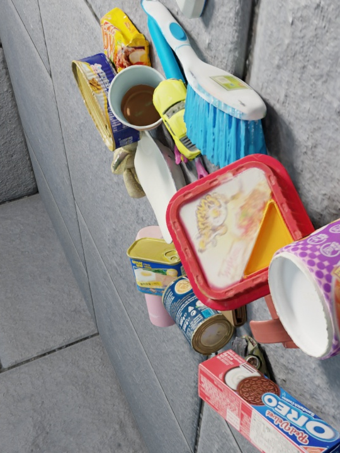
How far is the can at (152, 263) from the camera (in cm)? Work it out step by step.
Edges: (143, 237), (161, 295)
Real span parallel to the image plane ≈ 10.3 cm
Span in the image = √((161 − 143)² + (295 − 237)²) = 61 px
Focal length ≈ 580 px
Distance from the camera = focal length × real span ÷ span in the image = 580 × 10.3 ÷ 61 = 97.9 cm
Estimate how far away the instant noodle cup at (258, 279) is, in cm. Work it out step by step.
Edges: (182, 264), (304, 206)
Real span parallel to the image plane ≈ 12.5 cm
Span in the image = √((304 − 182)² + (264 − 206)²) = 135 px
Distance from the camera = focal length × real span ÷ span in the image = 580 × 12.5 ÷ 135 = 53.7 cm
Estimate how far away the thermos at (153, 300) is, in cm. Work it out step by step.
Edges: (148, 225), (162, 327)
Real span parallel to the image plane ≈ 19.0 cm
Span in the image = √((162 − 148)² + (327 − 225)²) = 103 px
Distance from the camera = focal length × real span ÷ span in the image = 580 × 19.0 ÷ 103 = 107.0 cm
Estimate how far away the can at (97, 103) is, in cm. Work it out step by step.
Edges: (88, 56), (123, 146)
Real span parallel to the image plane ≈ 14.5 cm
Span in the image = √((123 − 88)² + (146 − 56)²) = 97 px
Distance from the camera = focal length × real span ÷ span in the image = 580 × 14.5 ÷ 97 = 86.7 cm
